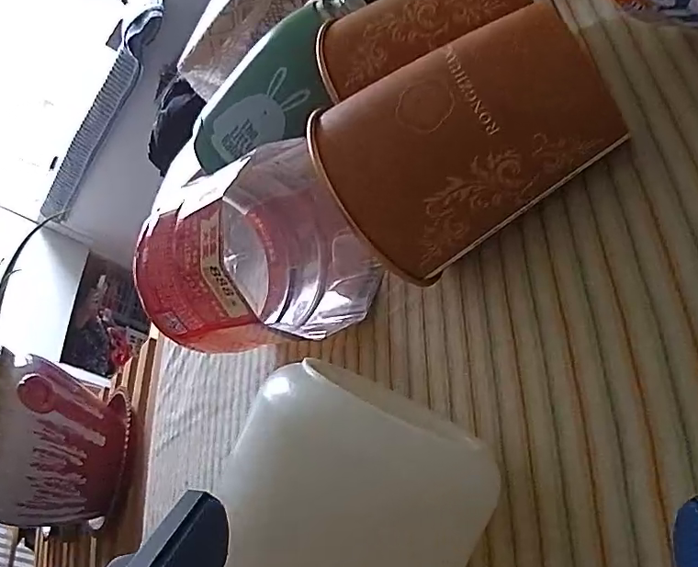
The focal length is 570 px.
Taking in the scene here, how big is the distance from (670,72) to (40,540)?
3.337 feet

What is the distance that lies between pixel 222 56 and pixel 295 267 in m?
1.004

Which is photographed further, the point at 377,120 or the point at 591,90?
the point at 377,120

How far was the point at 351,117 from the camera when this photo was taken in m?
0.171

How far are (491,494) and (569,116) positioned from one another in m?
0.106

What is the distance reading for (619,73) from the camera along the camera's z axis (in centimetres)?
18.1

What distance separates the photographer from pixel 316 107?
0.272 meters

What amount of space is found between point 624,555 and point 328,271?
5.87 inches

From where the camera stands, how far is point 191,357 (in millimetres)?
384

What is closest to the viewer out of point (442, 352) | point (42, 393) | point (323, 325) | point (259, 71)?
point (442, 352)

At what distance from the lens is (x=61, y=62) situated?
8.102 feet

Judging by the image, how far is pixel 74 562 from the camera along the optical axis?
57.6 centimetres

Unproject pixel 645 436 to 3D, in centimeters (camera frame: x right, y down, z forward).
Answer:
(7.5, 3.9, 12.7)

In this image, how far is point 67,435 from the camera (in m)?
0.435

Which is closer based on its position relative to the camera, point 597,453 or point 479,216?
point 597,453

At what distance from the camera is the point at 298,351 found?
0.273 meters

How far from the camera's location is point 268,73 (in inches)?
10.74

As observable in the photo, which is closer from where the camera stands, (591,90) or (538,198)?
(591,90)

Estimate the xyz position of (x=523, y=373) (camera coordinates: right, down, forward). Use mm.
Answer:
(53, 27, 166)

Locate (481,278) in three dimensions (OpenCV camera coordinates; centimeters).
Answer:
(4.7, -0.2, 19.6)

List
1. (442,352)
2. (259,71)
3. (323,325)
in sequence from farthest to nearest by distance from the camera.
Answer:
(259,71)
(323,325)
(442,352)

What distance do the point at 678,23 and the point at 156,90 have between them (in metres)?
2.019

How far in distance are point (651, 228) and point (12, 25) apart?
3044 mm
